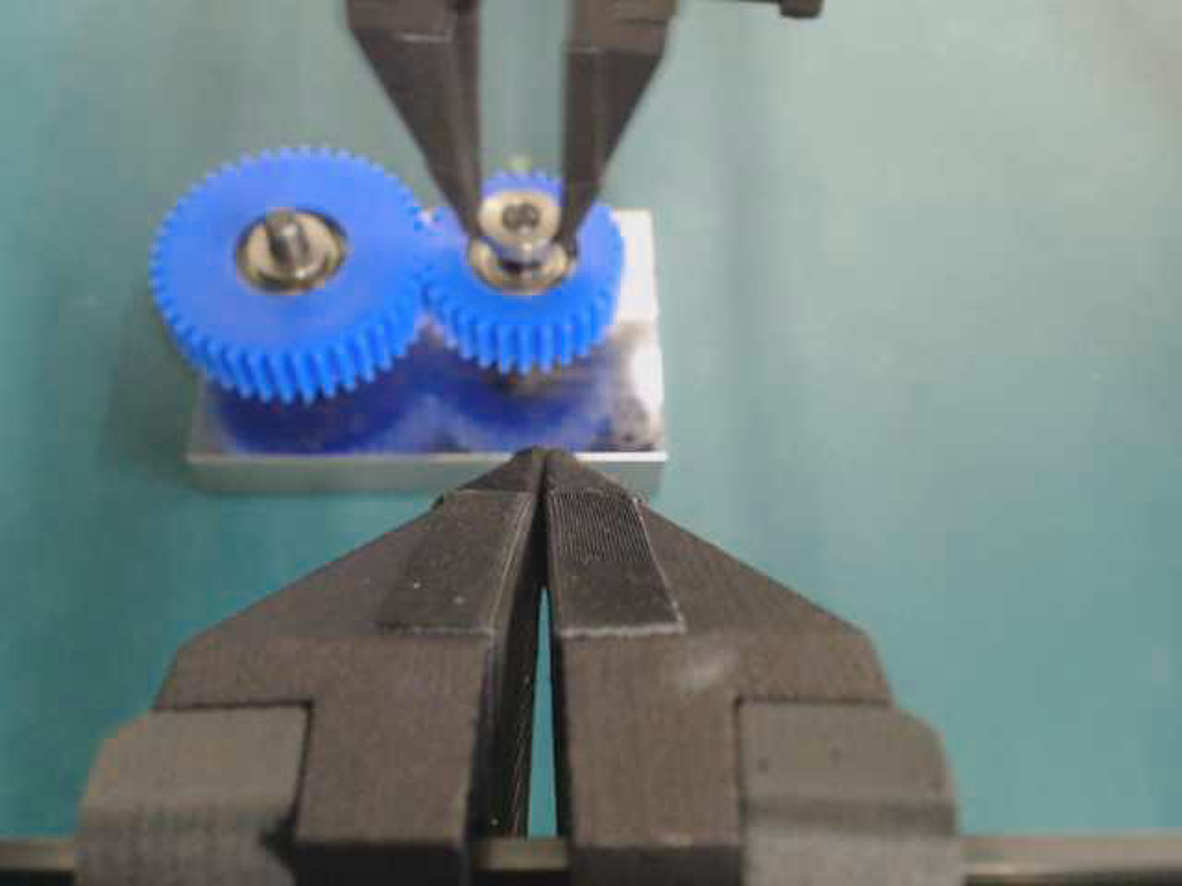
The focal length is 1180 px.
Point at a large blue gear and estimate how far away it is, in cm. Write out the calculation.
Position in the image: (268, 346)
Opposite edges: (152, 271), (418, 278)
Size in the image = √((418 - 152)² + (278 - 271)²) = 266 px
Physical size ≈ 7.8 cm
Distance from the camera = focal length · physical size / size in the image = 1180 · 7.8 / 266 = 34.6 cm
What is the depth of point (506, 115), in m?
0.47
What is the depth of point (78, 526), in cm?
37.4
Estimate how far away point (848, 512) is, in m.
0.38
